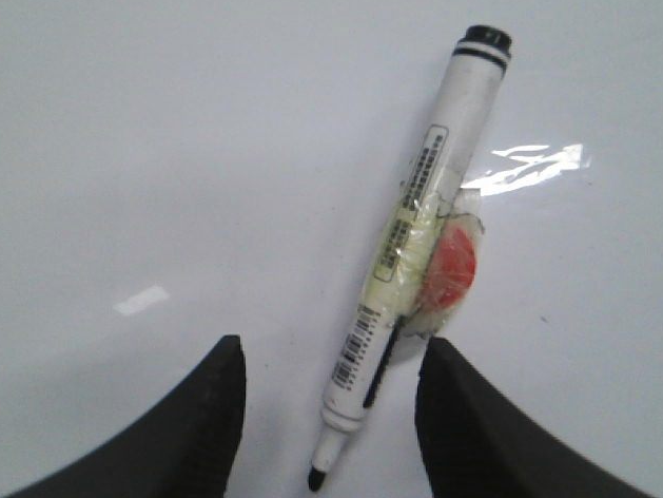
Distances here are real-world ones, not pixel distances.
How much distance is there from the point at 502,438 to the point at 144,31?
15.0 cm

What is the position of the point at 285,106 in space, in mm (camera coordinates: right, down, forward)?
(-14, -44, 160)

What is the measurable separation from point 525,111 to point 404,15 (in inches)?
1.84

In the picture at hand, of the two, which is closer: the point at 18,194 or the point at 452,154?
the point at 452,154

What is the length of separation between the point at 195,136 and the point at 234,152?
0.52 inches

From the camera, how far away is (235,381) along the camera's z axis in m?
0.10

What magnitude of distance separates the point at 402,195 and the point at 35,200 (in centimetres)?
11.7

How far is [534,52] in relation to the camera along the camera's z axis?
0.508 feet

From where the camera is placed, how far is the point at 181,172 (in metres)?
0.17

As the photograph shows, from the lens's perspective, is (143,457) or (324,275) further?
(324,275)

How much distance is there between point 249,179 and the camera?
16.4 cm

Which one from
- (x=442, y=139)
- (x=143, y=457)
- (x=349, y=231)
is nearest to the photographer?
(x=143, y=457)

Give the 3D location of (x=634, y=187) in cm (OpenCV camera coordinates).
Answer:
(9.2, -1.9, 15.8)

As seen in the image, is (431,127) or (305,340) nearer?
(431,127)

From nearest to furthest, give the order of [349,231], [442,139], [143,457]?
1. [143,457]
2. [442,139]
3. [349,231]

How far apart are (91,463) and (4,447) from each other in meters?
0.14

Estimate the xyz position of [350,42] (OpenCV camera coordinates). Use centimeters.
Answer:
(0.6, -6.3, 15.6)

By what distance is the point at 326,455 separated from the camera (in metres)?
0.15

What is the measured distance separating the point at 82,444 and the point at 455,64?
168mm

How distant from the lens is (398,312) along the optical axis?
0.14 m

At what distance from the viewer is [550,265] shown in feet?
0.53

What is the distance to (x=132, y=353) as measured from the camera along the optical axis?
0.569ft

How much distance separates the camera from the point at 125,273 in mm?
170
